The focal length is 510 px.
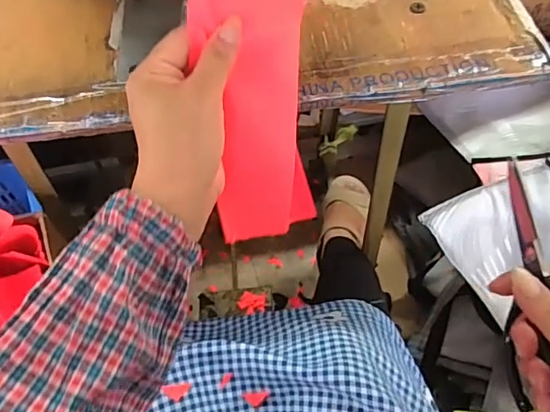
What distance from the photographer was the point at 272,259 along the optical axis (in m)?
1.170

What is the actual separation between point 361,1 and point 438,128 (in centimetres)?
64.0

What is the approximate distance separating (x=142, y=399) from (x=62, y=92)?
0.269 m

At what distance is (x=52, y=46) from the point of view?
46.4cm

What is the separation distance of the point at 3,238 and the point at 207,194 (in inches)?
14.15

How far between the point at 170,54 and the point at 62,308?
0.167 meters

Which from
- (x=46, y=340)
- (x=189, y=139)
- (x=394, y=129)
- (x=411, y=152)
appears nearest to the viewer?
(x=46, y=340)

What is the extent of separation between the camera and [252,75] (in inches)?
13.33

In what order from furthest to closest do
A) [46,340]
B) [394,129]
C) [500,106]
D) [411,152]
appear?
[411,152]
[500,106]
[394,129]
[46,340]

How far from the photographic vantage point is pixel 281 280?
1.144 meters

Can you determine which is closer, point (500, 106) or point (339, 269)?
point (339, 269)

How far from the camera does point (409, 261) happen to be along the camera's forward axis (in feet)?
3.760

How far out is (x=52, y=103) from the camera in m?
0.427

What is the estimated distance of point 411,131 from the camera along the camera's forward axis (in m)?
1.139

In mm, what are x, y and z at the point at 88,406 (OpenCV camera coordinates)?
(-93, 99, 262)

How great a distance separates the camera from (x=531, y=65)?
433mm

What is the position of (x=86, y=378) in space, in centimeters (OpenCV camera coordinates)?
(-9.3, 8.5, 25.9)

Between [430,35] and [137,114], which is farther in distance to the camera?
[430,35]

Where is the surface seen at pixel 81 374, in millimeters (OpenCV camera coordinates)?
(-96, 83, 261)

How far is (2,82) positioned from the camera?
0.442 meters

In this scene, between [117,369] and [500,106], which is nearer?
[117,369]

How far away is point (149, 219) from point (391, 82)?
24.7 cm

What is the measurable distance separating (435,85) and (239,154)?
0.187 m
